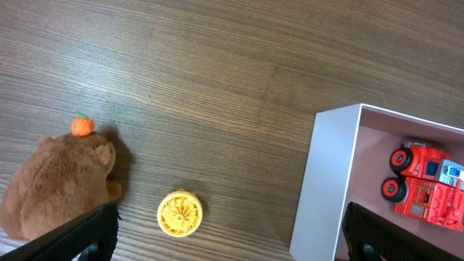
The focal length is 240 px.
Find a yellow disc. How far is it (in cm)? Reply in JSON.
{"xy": [180, 213], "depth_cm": 26.7}
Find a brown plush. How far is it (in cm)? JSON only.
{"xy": [55, 184], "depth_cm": 20.1}
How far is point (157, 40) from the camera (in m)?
0.300
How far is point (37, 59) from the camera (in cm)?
27.9
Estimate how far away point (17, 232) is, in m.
0.197
